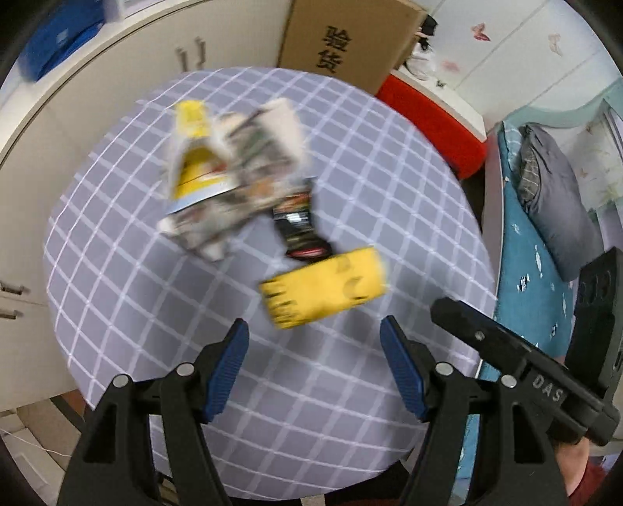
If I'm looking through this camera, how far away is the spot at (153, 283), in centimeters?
Approximately 18 centimeters.
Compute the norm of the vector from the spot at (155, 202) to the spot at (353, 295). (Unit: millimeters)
The distance is about 209 millimeters.
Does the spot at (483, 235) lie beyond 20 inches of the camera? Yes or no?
Yes.
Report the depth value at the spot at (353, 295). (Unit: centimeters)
I'd say 18 centimeters.
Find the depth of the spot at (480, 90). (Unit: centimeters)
94 centimeters from the camera.
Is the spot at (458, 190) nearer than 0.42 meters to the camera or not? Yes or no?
Yes.
